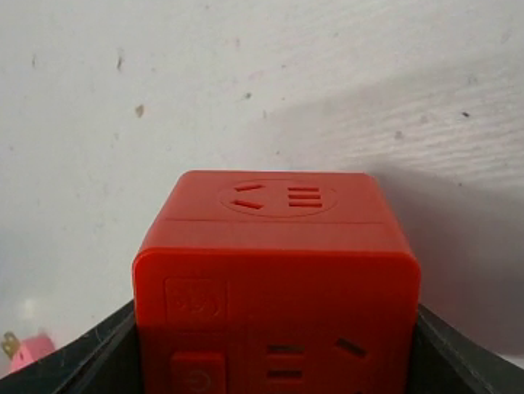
Give an estimate of the distance between the spot at pixel <148, 317> and the red socket cube located at <270, 322>. Report lengths in meters. Reply in plain English. approx 0.025 metres
Is the red socket cube located at <270, 322> at a shallower depth than the spot at pixel <173, 178>? True or false? True.
How far away from the viewer does the spot at pixel <262, 218> sit in meters? Reply in plain English. It's about 0.131 metres away.
What's the straight distance from the spot at pixel <262, 218> over to the spot at pixel <289, 310> in meters? Reply in plain English. 0.024 metres or so.
Estimate depth: the spot at pixel <434, 44>. Report lengths in meters. Reply in plain English. 0.161 metres from the camera.
